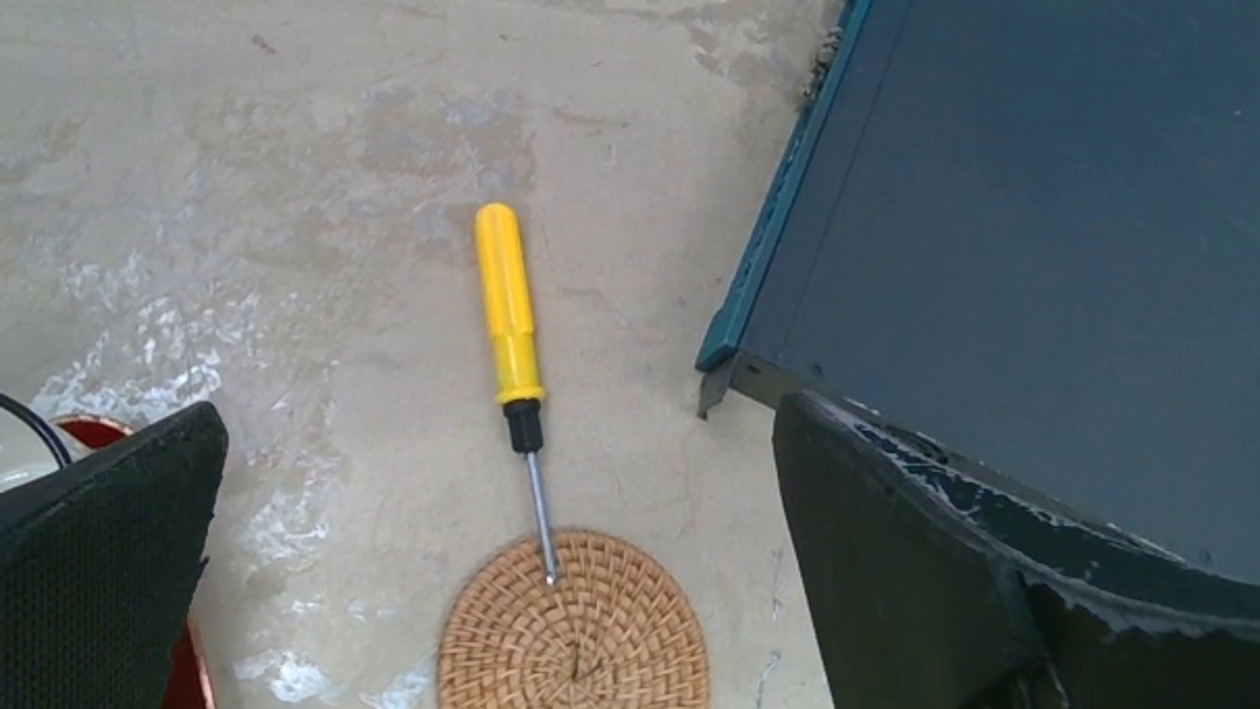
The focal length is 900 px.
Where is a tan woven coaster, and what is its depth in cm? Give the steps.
Pixel: (572, 660)
Edge pixels: (441, 641), (701, 641)
Size in pixels = 701 - 441 = 260 px
True size: about 9.4 cm
Depth = focal length * true size / size in pixels = 900 * 9.4 / 260 = 32.5 cm
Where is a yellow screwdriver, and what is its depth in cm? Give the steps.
Pixel: (497, 227)
Edge pixels: (492, 204), (548, 582)
Size in pixels = sqrt((548 - 492)^2 + (582 - 204)^2) = 382 px
True size: about 14.5 cm
Depth = focal length * true size / size in pixels = 900 * 14.5 / 382 = 34.2 cm
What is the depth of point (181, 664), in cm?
29.7
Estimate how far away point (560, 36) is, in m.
0.406
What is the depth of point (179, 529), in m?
0.128
